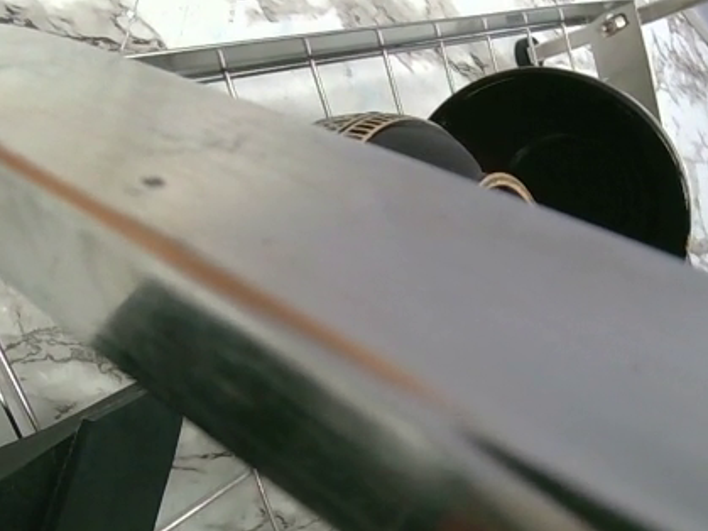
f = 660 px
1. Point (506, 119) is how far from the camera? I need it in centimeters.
25.5 cm
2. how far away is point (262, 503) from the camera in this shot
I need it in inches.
10.2 in
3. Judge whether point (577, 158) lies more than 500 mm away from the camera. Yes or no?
no
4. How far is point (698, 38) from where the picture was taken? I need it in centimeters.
66.0 cm
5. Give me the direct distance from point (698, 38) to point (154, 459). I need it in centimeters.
70.6 cm
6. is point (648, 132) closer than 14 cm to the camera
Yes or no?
no
